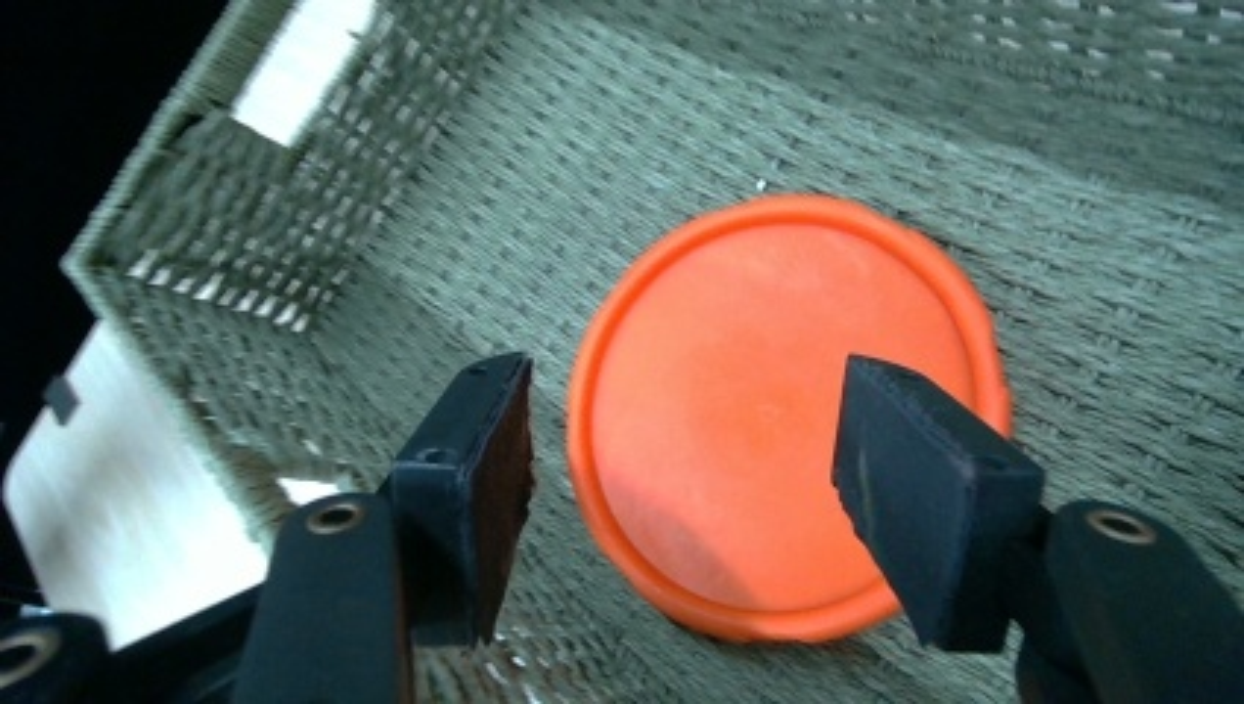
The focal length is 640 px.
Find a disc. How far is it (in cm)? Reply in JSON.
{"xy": [778, 412], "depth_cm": 21.6}
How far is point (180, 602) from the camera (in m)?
0.359
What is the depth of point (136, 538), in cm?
39.3
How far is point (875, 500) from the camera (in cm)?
8.8
